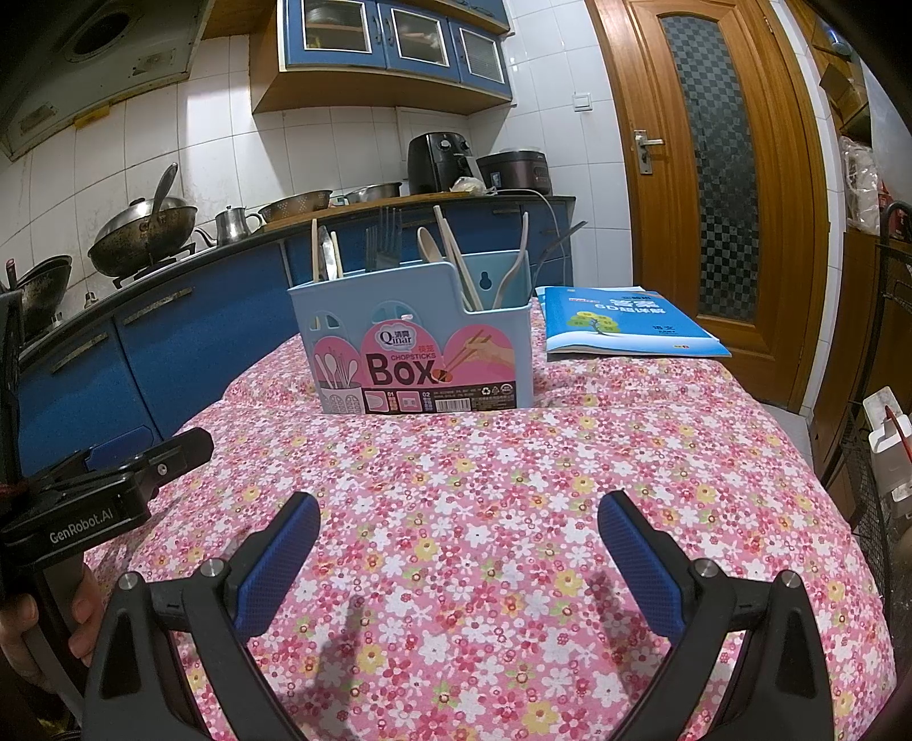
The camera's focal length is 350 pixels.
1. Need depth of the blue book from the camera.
367mm
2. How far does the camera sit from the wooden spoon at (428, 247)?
254mm
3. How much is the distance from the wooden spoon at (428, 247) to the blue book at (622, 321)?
243mm
